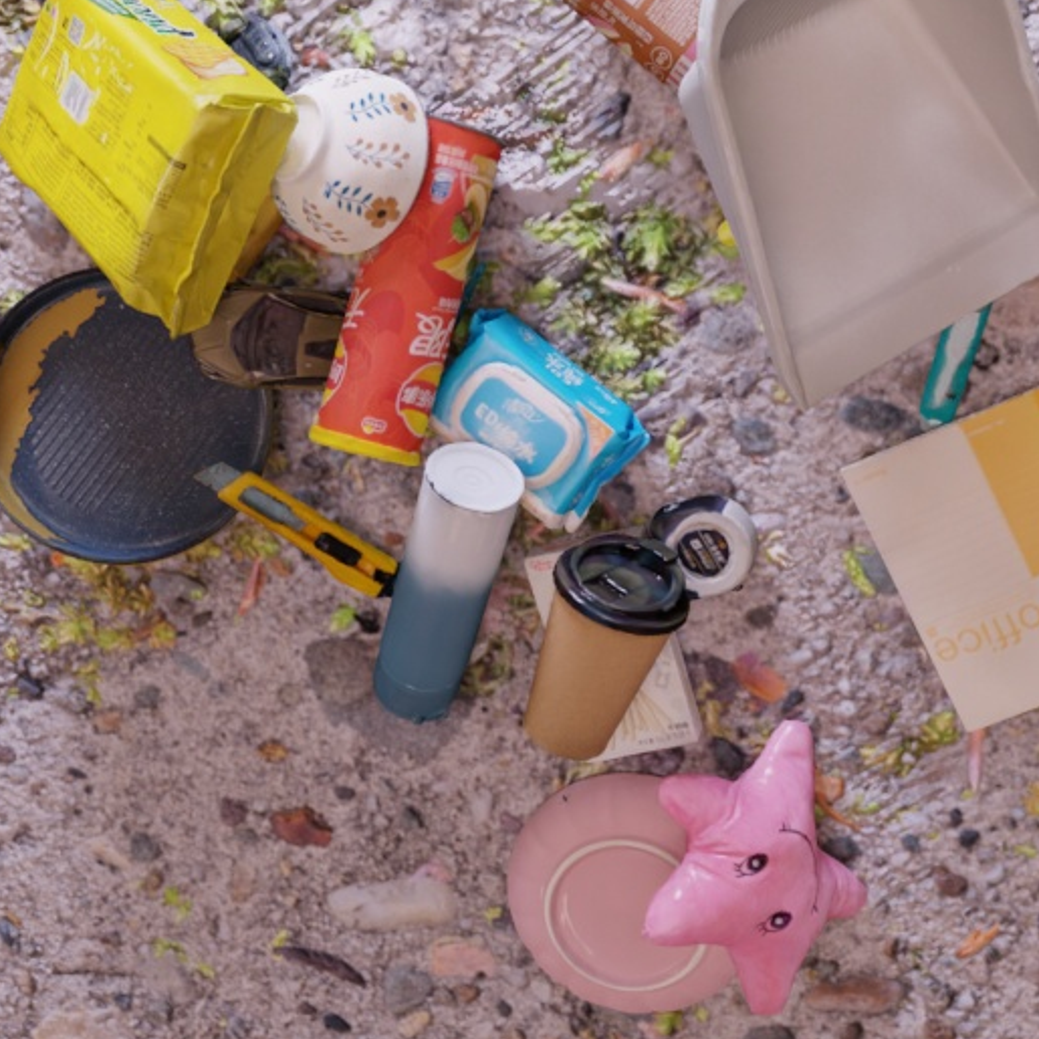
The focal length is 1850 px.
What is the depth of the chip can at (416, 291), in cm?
116.8
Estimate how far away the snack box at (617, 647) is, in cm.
127.7
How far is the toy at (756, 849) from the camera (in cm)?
126.0
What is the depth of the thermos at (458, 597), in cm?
123.2
